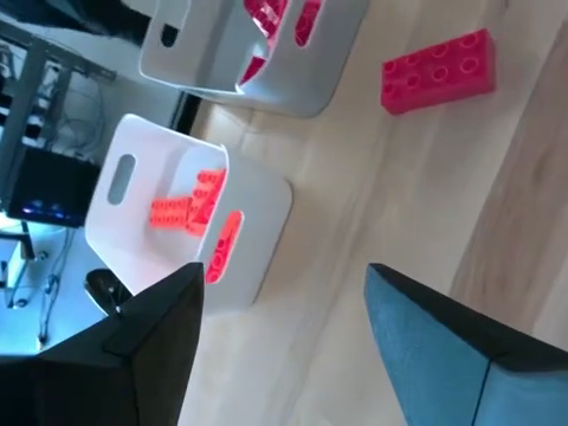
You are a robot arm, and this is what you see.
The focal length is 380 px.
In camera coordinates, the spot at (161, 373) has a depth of 6.9 centimetres.
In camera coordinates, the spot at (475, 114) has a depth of 23.7 centimetres.
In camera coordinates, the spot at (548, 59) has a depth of 21.7 centimetres.
